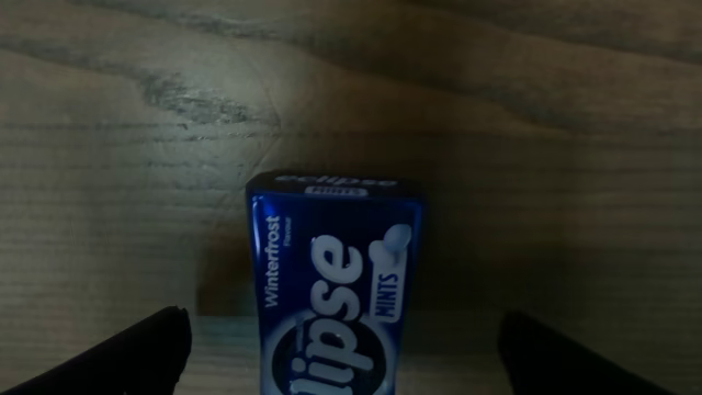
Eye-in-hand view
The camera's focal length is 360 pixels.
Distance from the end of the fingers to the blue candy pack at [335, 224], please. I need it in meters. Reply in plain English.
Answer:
The distance separating the blue candy pack at [335, 224] from the fingertips is 0.035 m.
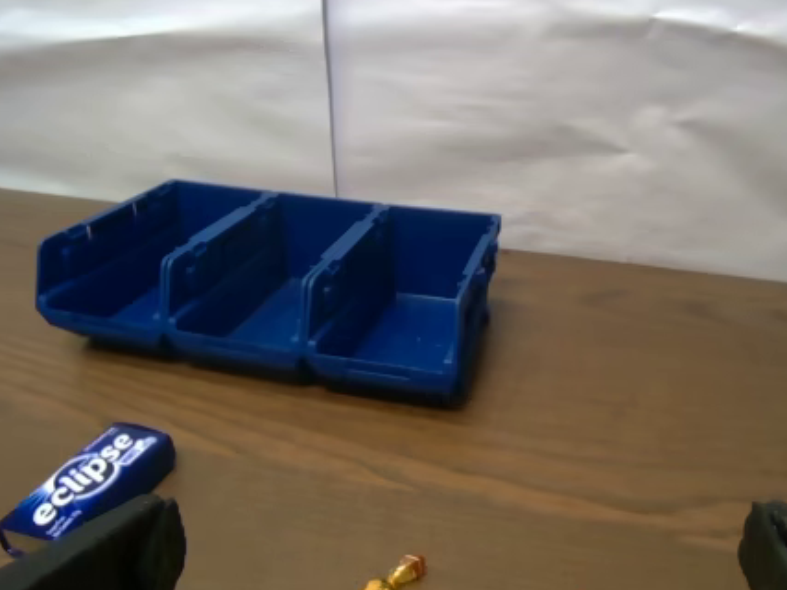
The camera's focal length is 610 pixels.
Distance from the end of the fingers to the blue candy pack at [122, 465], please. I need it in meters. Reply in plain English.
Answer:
The distance separating the blue candy pack at [122, 465] from the fingertips is 0.270 m.
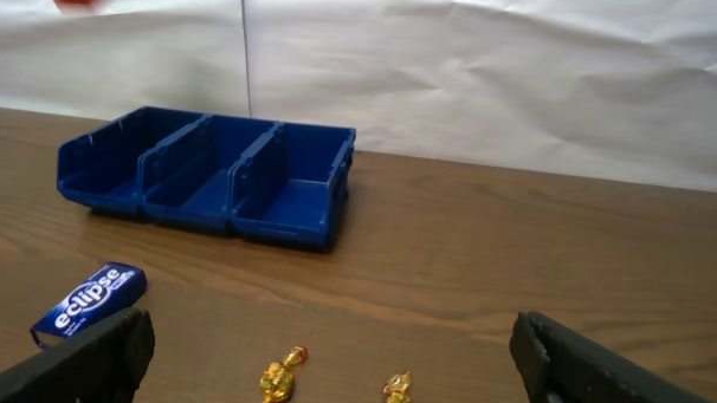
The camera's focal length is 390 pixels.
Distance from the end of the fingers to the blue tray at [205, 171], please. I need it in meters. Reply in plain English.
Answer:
The distance separating the blue tray at [205, 171] from the fingertips is 0.424 m.
